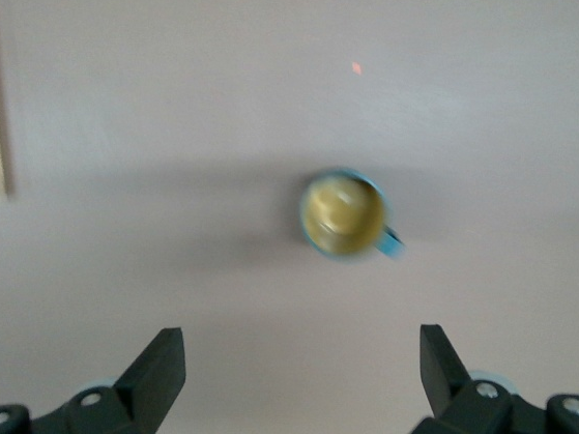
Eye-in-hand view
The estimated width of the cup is 9.5cm.
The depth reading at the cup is 45.0cm.
